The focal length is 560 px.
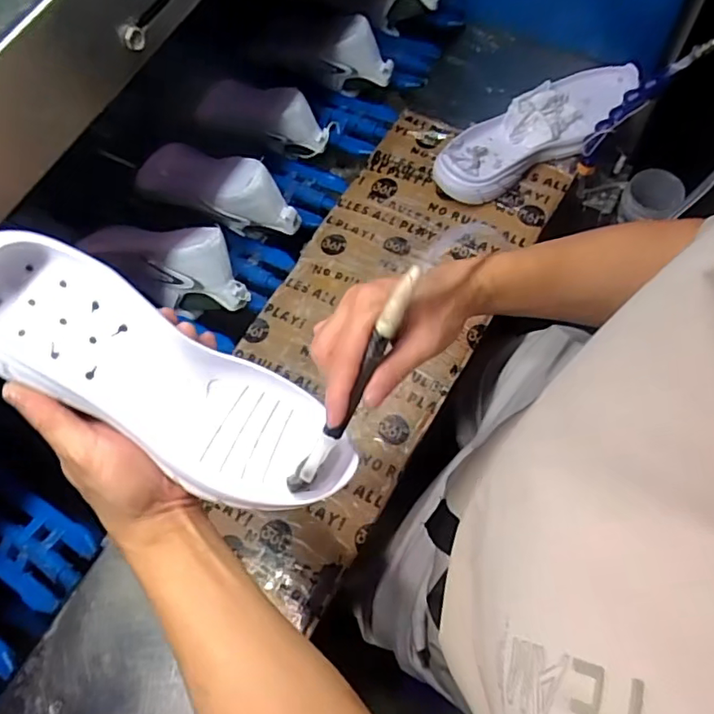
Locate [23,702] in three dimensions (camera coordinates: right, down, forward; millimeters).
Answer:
(-332, 343, 556)

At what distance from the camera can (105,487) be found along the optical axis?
34.9 cm

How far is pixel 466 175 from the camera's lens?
0.68 meters

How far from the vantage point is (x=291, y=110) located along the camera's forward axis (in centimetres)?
74.2

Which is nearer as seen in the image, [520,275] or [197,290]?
[520,275]

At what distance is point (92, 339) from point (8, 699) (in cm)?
43.9

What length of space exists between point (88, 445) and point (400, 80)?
73.8 centimetres

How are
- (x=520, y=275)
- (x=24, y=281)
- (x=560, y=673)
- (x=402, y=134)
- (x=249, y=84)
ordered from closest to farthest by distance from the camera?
(x=560, y=673), (x=24, y=281), (x=520, y=275), (x=402, y=134), (x=249, y=84)

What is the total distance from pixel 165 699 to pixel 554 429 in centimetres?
44.6

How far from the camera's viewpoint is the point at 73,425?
34.8 cm

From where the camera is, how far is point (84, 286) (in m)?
0.36

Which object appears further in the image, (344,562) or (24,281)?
(344,562)

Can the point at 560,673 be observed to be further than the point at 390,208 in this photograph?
No

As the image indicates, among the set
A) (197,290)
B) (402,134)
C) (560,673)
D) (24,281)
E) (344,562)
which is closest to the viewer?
(560,673)

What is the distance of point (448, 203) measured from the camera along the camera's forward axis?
715 mm

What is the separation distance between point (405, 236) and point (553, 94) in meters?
0.27

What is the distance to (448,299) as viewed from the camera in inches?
15.74

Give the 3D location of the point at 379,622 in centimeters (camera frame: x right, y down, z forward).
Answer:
(2.6, 30.5, 63.8)

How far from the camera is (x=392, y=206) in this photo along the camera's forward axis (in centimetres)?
72.4

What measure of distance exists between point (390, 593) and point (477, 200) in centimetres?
47.9

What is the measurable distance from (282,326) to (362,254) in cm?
13.6

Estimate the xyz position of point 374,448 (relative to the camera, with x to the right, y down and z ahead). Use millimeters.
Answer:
(20, 100, 609)

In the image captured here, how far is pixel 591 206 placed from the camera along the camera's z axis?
770 millimetres
